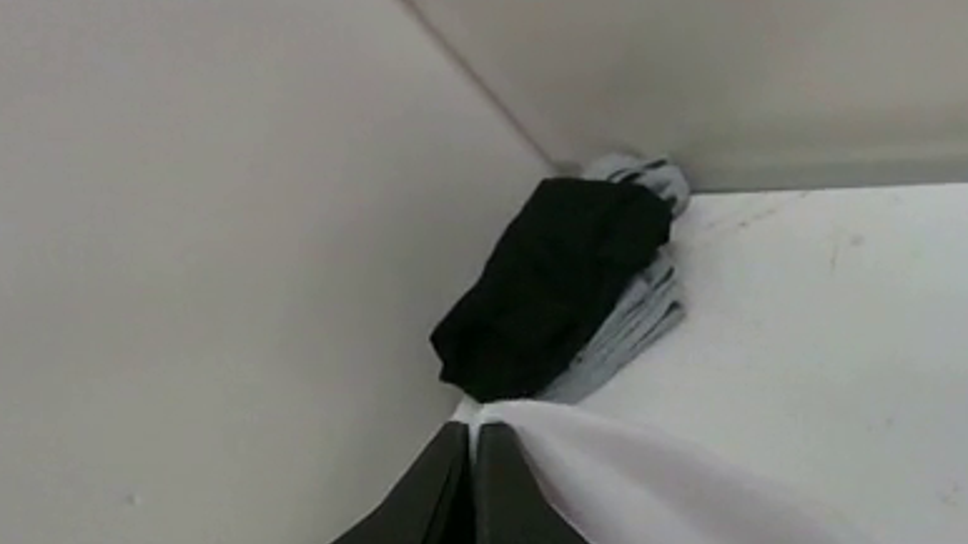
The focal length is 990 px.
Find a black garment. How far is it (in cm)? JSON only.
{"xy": [568, 254], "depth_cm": 75.7}
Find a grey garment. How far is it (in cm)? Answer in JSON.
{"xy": [650, 309], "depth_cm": 71.3}
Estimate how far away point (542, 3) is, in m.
0.752
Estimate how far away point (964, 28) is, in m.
0.565
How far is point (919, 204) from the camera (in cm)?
63.3
